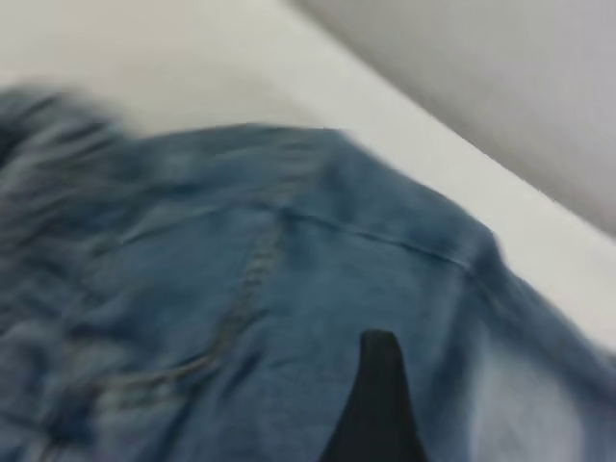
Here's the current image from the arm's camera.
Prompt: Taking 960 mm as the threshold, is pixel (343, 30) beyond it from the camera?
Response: Nope

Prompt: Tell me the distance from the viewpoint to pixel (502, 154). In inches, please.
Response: 20.5

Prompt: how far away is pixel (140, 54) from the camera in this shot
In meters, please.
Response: 0.301

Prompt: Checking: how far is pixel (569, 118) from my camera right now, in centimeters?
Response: 49.0

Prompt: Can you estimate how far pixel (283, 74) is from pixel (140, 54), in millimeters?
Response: 88

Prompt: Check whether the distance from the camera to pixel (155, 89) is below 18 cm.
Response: Nope

